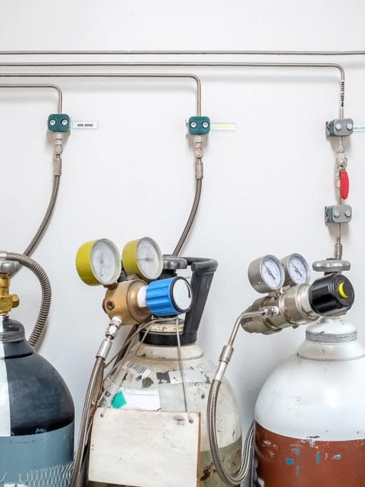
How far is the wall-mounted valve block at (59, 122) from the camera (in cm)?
129.4
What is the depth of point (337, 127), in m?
1.29
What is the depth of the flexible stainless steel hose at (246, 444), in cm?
94.1
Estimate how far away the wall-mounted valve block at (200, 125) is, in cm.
128.9
